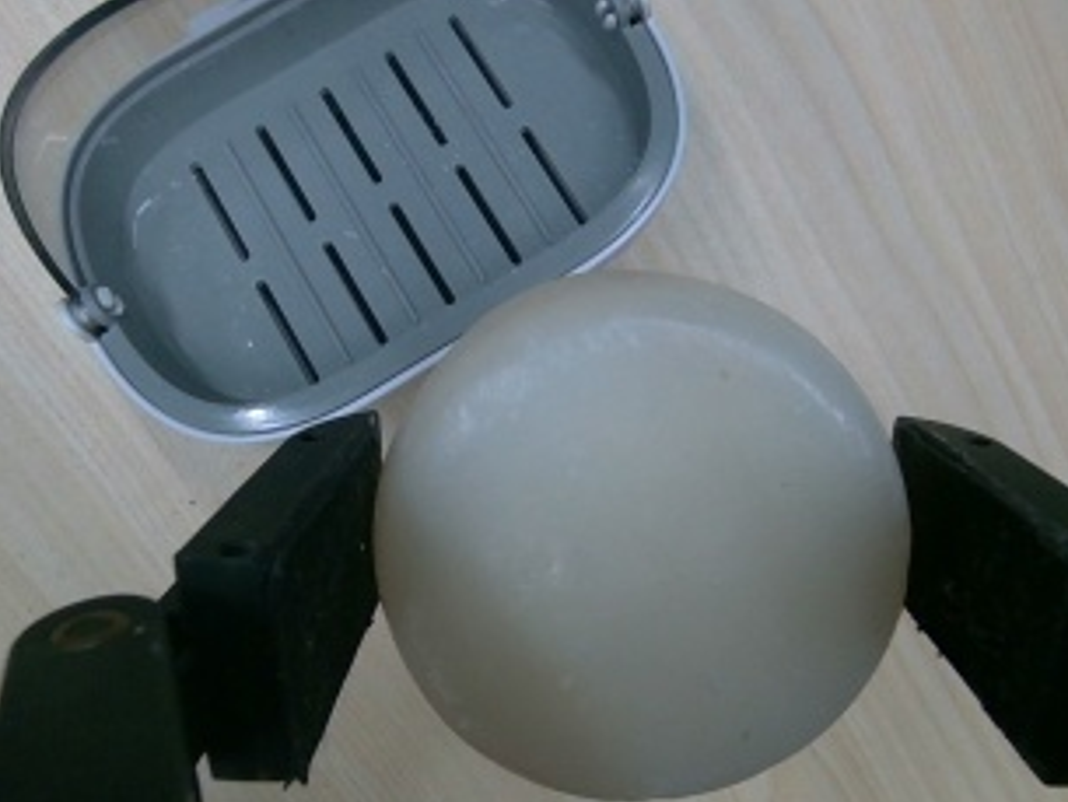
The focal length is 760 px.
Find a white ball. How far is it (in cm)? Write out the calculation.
Pixel: (646, 530)
Endpoints: (376, 535), (908, 535)
Apparent size = 908 - 376 = 532 px
True size ≈ 5.7 cm
Distance = focal length * true size / apparent size = 760 * 5.7 / 532 = 8.1 cm
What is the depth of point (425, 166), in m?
0.166
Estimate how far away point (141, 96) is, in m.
0.152
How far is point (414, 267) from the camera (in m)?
0.165
